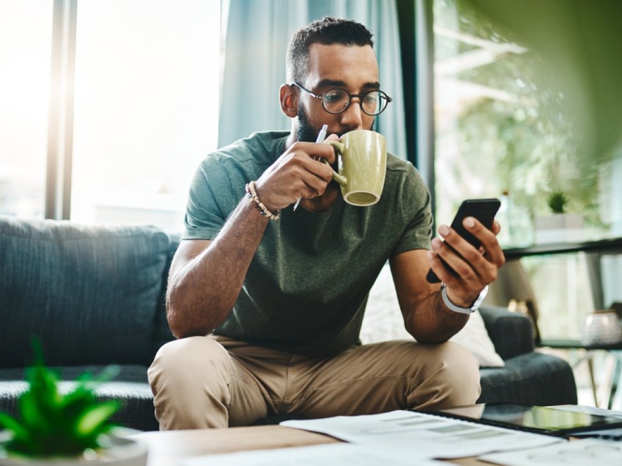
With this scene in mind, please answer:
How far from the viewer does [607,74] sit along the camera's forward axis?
4127 millimetres

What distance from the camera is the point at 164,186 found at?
9.97 ft

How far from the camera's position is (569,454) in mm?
704

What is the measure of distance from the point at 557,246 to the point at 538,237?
0.14 m

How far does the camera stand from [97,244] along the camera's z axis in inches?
81.9

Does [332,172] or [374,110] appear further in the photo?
[374,110]

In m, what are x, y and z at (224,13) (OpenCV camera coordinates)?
(-0.36, -0.92, 2.80)

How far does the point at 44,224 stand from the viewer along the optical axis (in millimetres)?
2056

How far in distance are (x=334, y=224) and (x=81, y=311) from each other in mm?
908

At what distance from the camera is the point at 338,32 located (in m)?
1.56

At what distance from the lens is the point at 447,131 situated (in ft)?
14.5

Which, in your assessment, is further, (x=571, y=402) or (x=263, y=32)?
(x=263, y=32)

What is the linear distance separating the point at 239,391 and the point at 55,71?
200 cm

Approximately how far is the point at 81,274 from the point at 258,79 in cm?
118

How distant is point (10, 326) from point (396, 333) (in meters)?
1.13

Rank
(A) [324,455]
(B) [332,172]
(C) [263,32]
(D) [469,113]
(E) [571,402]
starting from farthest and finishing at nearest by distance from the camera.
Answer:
(D) [469,113]
(C) [263,32]
(E) [571,402]
(B) [332,172]
(A) [324,455]

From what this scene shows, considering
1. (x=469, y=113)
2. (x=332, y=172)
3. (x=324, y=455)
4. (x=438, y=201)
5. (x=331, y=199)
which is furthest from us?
(x=469, y=113)

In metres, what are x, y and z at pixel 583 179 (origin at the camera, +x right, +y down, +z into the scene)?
(1.65, -0.33, 4.05)

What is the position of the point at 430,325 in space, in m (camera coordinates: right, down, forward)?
(0.23, 0.18, 1.30)

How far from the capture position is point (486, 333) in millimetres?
2253

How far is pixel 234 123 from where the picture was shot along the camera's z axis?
273 cm

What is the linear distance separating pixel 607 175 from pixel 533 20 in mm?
1084

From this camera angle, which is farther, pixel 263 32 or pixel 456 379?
pixel 263 32
